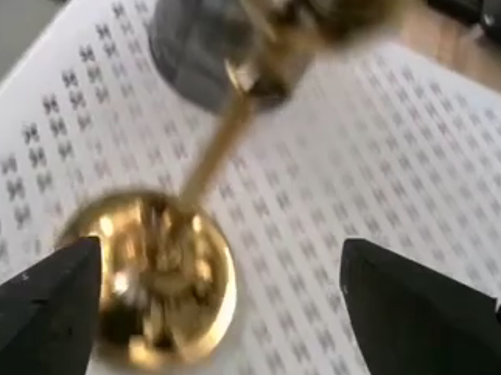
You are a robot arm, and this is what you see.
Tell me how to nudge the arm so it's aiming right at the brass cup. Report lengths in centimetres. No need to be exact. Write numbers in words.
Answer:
left one centimetre, then down four centimetres
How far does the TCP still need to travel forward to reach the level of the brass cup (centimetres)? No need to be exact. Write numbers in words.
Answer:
five centimetres
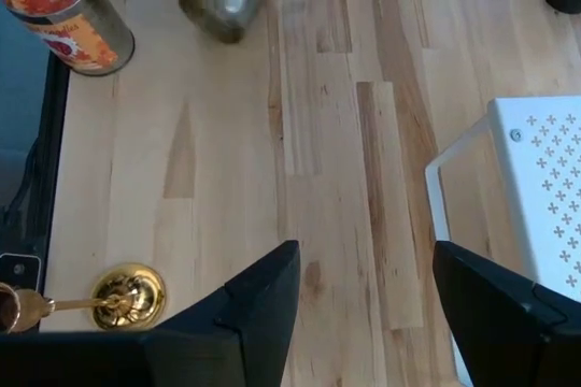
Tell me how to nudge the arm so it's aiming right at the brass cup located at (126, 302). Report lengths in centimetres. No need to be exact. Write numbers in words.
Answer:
left twenty centimetres, then down fifteen centimetres
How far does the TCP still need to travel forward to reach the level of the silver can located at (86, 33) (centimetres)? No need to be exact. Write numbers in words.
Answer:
twenty-six centimetres
